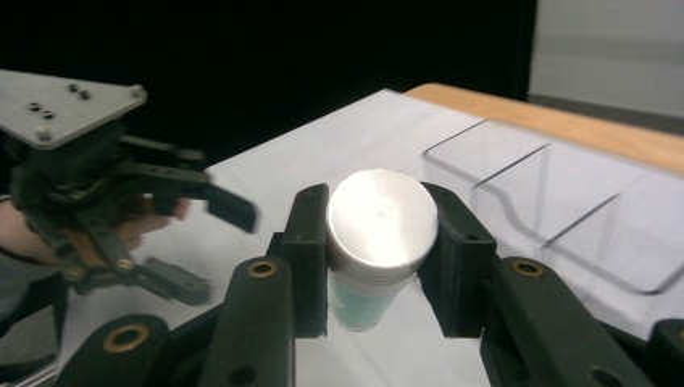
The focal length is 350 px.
For point (55,120) versus the small bottle near (376,242), the deeper object is point (55,120).
For point (400,126) versus point (589,270), the deeper object is point (400,126).
For point (491,42) versus point (608,162), the deeper object is point (491,42).
